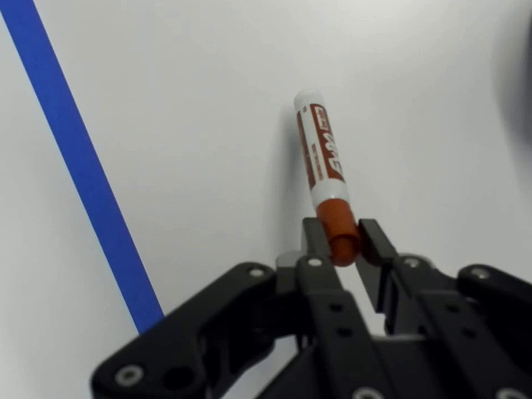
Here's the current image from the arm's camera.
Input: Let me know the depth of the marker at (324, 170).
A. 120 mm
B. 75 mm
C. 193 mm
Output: C
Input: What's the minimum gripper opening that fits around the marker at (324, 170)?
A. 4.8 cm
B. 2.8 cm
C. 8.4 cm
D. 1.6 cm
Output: D
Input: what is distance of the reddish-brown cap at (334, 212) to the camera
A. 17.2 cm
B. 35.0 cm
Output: A
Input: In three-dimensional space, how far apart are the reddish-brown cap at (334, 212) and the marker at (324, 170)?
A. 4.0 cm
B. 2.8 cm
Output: B
